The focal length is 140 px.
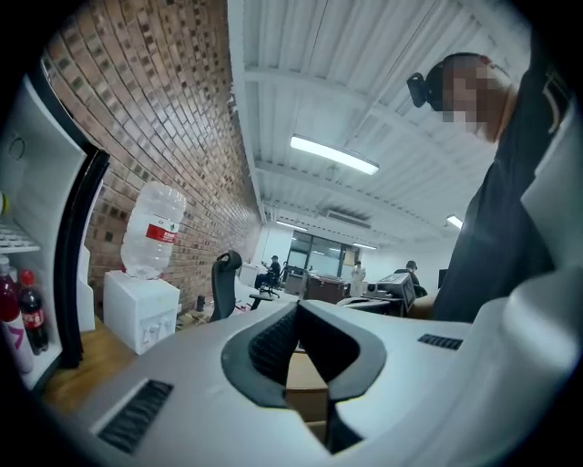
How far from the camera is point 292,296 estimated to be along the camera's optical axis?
416.9 centimetres

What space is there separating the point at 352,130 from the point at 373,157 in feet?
1.939

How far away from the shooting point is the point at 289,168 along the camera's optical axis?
268.8cm

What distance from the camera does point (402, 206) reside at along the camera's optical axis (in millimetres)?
2880

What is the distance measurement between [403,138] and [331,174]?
4.733 ft

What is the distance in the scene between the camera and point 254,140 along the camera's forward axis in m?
2.126

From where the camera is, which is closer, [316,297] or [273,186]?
[316,297]

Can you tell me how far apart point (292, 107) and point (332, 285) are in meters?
2.280

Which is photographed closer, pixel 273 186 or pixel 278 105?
pixel 278 105

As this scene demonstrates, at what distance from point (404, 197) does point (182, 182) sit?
12.298 feet

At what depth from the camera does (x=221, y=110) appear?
922 mm

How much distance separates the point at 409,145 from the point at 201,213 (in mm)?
2798

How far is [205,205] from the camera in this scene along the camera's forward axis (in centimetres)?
127.6

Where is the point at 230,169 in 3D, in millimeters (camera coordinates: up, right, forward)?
(775, -796, 1553)

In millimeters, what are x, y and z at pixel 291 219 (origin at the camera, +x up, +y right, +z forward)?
(382, -48, 4552)

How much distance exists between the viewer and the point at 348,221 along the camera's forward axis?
3.860 metres

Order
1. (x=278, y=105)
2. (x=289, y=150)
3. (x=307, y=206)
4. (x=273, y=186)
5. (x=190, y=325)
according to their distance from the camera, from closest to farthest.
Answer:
(x=190, y=325) < (x=278, y=105) < (x=289, y=150) < (x=273, y=186) < (x=307, y=206)

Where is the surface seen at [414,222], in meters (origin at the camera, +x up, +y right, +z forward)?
(0.240, 3.336, 3.080)

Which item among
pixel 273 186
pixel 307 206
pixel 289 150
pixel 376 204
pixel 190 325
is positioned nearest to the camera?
pixel 190 325

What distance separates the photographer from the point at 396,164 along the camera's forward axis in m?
1.837

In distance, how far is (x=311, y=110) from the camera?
1.433 m

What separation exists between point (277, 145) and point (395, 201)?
287.8 centimetres
